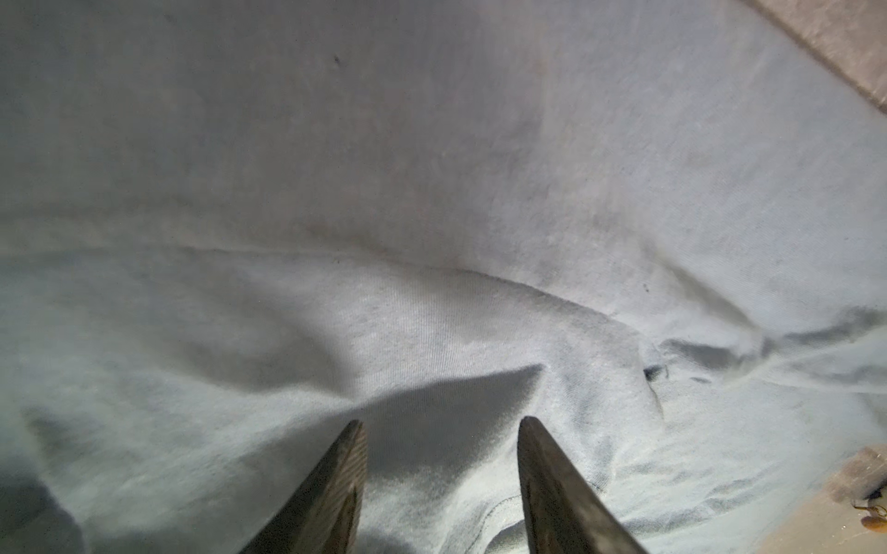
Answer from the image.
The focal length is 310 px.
the cloth @ (435, 220) lateral offset	0.1 cm left
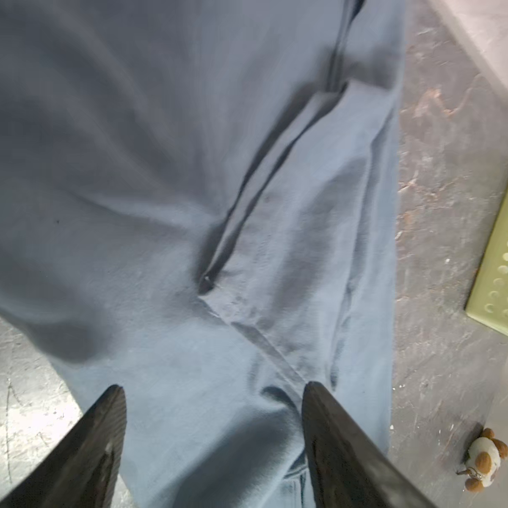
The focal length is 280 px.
the cloth @ (143, 157) lateral offset	2.8 cm left
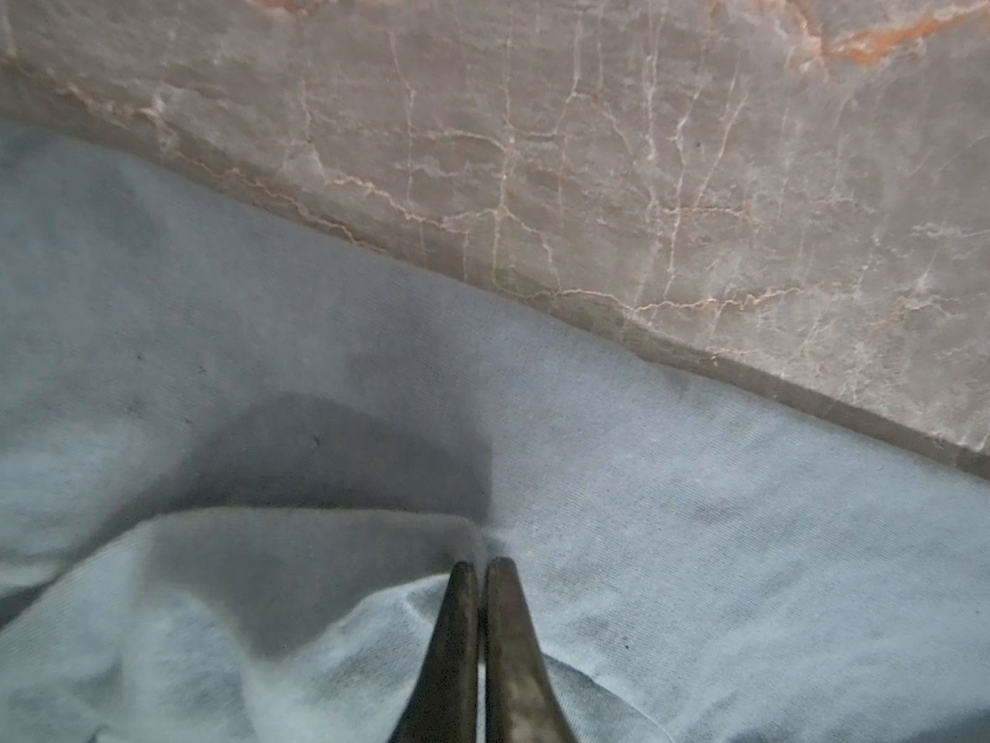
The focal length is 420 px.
the cloth @ (219, 426) lateral offset	6.1 cm left
